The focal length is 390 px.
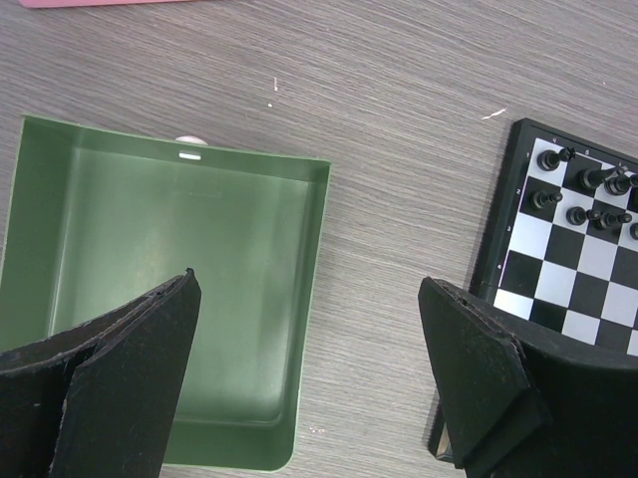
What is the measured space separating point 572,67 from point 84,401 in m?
0.424

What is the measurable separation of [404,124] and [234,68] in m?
0.142

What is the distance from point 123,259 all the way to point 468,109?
0.299 metres

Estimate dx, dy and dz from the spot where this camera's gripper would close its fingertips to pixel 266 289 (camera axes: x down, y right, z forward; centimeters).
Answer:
(1.8, -3.7, 14.9)

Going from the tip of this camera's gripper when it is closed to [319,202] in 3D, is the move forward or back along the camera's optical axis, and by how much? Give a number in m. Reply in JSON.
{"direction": "forward", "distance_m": 0.130}

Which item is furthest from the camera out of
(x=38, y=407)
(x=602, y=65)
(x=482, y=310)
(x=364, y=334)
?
(x=602, y=65)

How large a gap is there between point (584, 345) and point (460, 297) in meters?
0.038

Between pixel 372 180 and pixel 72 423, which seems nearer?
pixel 72 423

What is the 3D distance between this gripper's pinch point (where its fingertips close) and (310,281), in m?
0.122

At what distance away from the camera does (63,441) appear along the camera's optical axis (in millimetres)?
69

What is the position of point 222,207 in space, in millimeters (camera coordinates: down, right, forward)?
(-25, -73, 296)

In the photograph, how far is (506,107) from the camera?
33.3 cm

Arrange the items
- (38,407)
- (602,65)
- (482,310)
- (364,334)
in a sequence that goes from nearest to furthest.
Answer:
(38,407), (482,310), (364,334), (602,65)

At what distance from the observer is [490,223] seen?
0.322 m

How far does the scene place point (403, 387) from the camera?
31.2cm

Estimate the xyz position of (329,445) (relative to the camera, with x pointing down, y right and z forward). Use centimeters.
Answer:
(15.9, 0.7, 30.2)

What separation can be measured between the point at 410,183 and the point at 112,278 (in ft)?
0.784

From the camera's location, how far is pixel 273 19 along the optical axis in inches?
12.08

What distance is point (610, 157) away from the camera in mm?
328

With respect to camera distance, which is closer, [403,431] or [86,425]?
[86,425]

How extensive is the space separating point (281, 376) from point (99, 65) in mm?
270

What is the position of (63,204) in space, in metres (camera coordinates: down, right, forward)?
(-0.026, -0.182, 0.275)

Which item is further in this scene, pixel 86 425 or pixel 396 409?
pixel 396 409

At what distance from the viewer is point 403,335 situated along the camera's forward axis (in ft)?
1.029

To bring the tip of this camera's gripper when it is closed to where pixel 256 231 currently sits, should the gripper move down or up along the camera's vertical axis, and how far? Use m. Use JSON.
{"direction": "up", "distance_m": 0.026}

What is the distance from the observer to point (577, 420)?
63 millimetres

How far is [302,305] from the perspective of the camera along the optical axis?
29.1 centimetres
